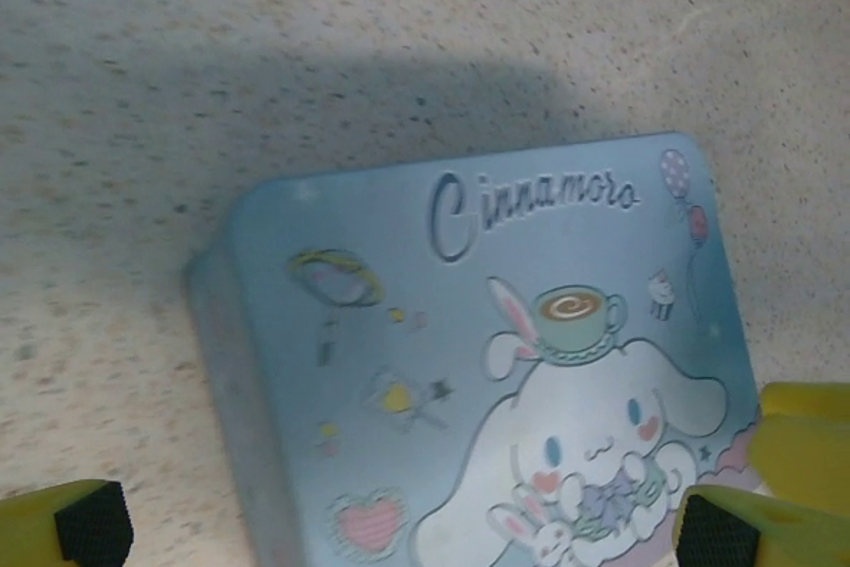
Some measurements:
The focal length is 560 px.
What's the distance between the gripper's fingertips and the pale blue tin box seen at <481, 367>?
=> 5.7 cm
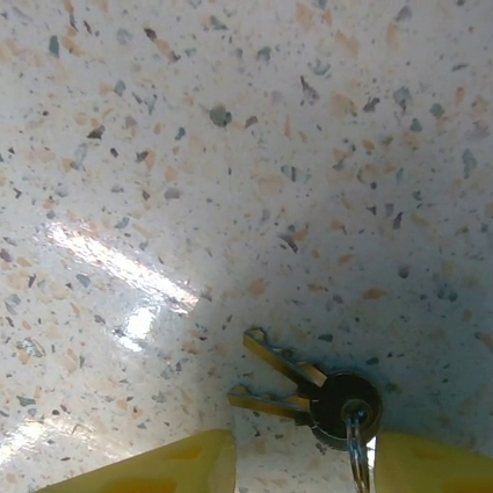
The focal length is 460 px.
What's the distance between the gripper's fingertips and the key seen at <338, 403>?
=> 1.4 cm
